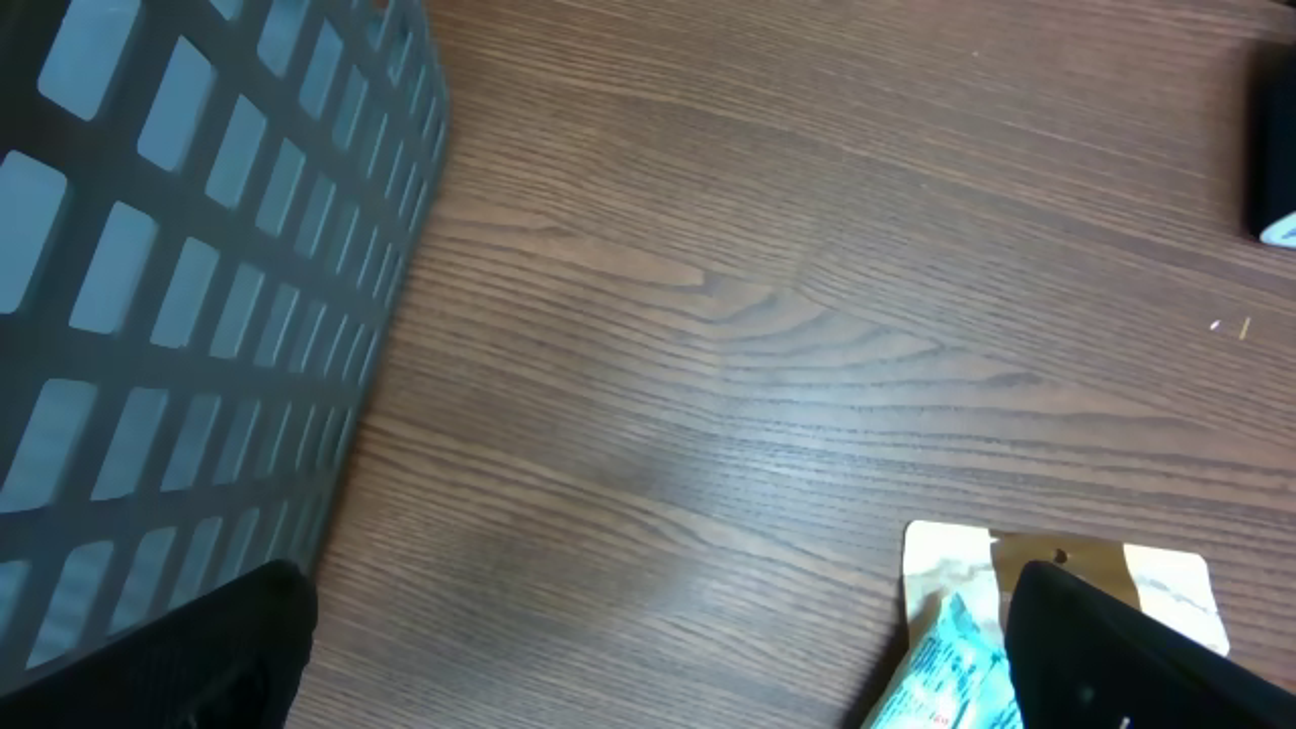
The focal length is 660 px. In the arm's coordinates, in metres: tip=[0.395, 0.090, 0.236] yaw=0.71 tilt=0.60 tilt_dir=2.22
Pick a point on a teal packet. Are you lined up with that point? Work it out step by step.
Teal packet: at (952, 681)
Spot straight below the gripper: (627, 502)
Error right in the picture ≈ 0.148 m
Error up in the picture ≈ -0.077 m
Picture right, in the arm's axes = (cos(yaw), sin(yaw)) = (cos(0.71), sin(0.71)) = (0.758, 0.652)
Picture up, in the arm's axes = (-sin(yaw), cos(yaw)) = (-0.652, 0.758)
Move = error right * picture right + error up * picture up = 0.148 * (0.758, 0.652) + (-0.077) * (-0.652, 0.758) = (0.162, 0.038) m
New position = tip + move = (0.395, 0.090) + (0.162, 0.038) = (0.557, 0.128) m
Distance to move = sqrt(0.162^2 + 0.038^2) = 0.166 m
Lined up (within 0.02 m)? 0.166 >= 0.02, so no
